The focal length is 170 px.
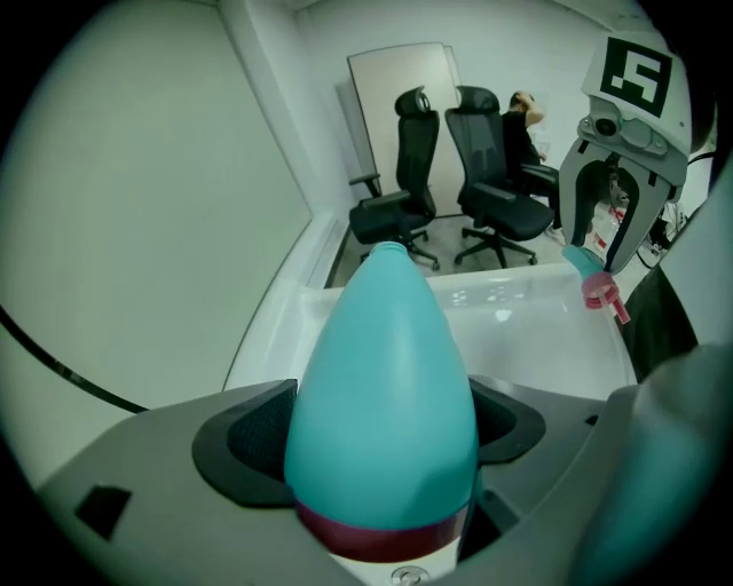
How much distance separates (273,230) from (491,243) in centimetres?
169.7

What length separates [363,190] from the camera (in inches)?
87.63

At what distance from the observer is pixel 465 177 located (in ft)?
3.061

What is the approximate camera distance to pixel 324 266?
1508 mm

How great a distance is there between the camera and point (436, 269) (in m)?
1.406

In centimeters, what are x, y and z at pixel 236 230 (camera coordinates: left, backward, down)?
(81.6, -85.3, -37.3)

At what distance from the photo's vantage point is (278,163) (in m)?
1.127

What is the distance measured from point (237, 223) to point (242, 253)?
186 mm

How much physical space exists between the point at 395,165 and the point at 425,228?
745 mm

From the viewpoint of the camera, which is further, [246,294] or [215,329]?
[246,294]

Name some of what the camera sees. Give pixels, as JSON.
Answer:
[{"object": "teal spray bottle", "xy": [384, 389]}]

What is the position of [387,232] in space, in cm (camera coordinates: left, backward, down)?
(-10.2, -110.6, -39.5)

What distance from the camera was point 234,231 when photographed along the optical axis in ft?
2.748

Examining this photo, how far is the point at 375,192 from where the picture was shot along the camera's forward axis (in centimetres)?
135.0

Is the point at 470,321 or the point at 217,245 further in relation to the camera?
the point at 217,245

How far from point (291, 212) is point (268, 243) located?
41.2 cm

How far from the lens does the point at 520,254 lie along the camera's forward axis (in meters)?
1.205

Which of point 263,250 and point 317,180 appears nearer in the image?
point 263,250
